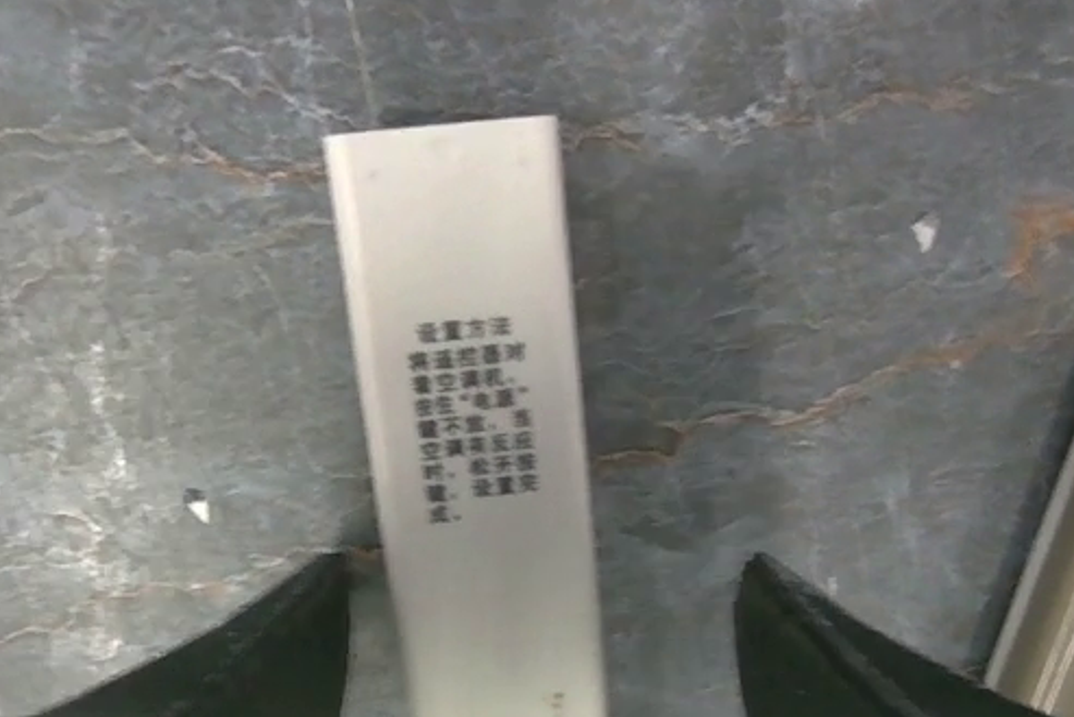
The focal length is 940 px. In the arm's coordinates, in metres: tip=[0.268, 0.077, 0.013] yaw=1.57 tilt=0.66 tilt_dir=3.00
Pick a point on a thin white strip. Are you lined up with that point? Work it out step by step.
Thin white strip: at (445, 190)
Spot straight below the gripper: (543, 571)
Offset right in the image ≈ -0.013 m
Offset up in the image ≈ 0.057 m
Image right, in the arm's axes = (cos(yaw), sin(yaw)) = (cos(1.57), sin(1.57)) = (0.001, 1.000)
Image up, in the arm's axes = (-sin(yaw), cos(yaw)) = (-1.000, 0.001)
Move = offset right · image right + offset up · image up = -0.013 · (0.001, 1.000) + 0.057 · (-1.000, 0.001) = (-0.057, -0.013) m
New position = tip + move = (0.268, 0.077) + (-0.057, -0.013) = (0.211, 0.064) m
Length of the move = √((-0.057)² + (-0.013)²) = 0.058 m
Lined up (within 0.02 m)? 0.058 ≥ 0.02, so no
